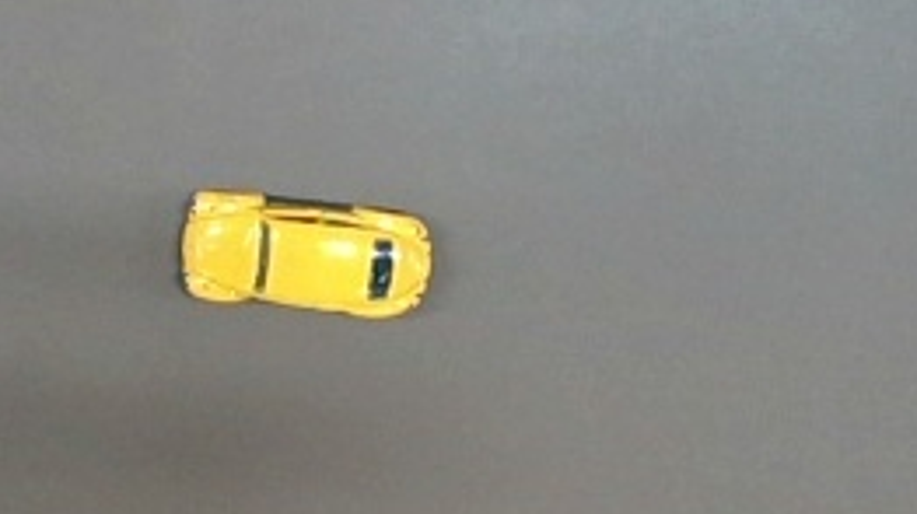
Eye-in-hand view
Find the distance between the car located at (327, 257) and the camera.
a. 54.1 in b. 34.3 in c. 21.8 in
c. 21.8 in
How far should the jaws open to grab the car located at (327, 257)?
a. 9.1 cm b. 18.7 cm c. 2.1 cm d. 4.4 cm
d. 4.4 cm
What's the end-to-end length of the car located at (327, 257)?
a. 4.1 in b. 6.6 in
a. 4.1 in
